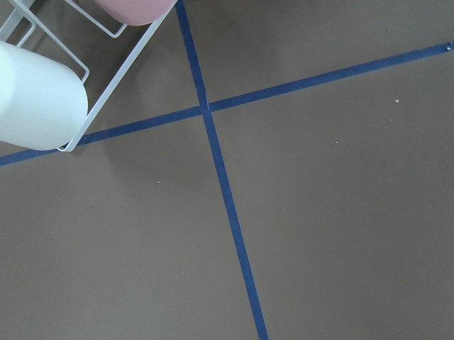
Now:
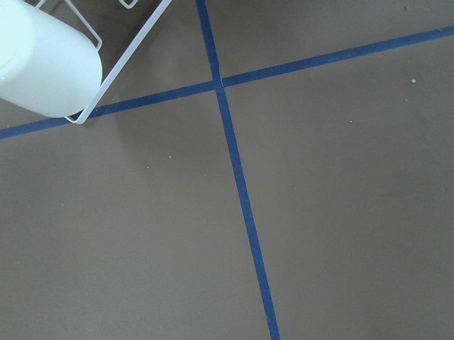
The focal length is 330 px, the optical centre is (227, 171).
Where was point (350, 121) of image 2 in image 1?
[337, 142]
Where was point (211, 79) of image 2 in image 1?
[197, 105]
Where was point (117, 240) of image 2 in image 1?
[108, 267]
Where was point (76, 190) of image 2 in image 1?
[65, 217]
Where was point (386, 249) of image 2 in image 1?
[378, 269]
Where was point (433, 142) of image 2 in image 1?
[419, 161]
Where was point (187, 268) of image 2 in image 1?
[179, 293]
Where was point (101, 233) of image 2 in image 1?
[92, 260]
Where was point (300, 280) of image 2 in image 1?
[292, 302]
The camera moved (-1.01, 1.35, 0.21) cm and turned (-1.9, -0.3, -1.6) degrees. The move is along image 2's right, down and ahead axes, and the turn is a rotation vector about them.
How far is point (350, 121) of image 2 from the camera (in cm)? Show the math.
In image 1: (337, 142)
Lens distortion: small
Corrected for the turn = (337, 142) rotated by (1.9, 0.3, 1.6) degrees = (340, 134)
Shift in y = 134 - 121 = 13 px
Pixels from centre = 134 - 171 = -37 px
Depth = (focal length * move down - pixels from centre * move ahead) / shift = (330 * 1.35 - (-37) * 0.21) / 13 = (445.5 - (-7.77)) / 13 = 453.27 / 13 = 34.9 cm
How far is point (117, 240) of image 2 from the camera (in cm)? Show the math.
In image 1: (108, 267)
Lens distortion: small
Corrected for the turn = (108, 267) rotated by (1.9, 0.3, 1.6) degrees = (109, 252)
Shift in y = 252 - 240 = 12 px
Pixels from centre = 252 - 171 = 81 px
Depth = (focal length * move down - pixels from centre * move ahead) / shift = (330 * 1.35 - 81 * 0.21) / 12 = (445.5 - 17.01) / 12 = 428.49 / 12 = 35.7 cm
